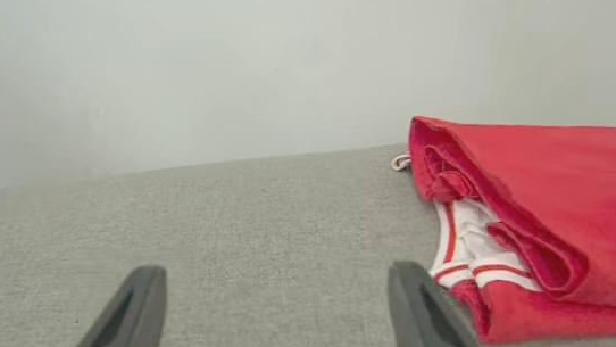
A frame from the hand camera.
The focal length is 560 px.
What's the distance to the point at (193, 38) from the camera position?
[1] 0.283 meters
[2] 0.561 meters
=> 2
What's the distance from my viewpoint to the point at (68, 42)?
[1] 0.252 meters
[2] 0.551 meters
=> 2
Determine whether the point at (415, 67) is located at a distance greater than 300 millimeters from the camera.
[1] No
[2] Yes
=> 2
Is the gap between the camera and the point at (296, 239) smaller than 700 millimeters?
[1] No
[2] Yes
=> 2
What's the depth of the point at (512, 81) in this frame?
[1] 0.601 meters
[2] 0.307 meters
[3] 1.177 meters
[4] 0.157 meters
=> 1
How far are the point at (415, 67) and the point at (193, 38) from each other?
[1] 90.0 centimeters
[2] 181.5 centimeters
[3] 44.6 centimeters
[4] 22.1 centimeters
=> 4
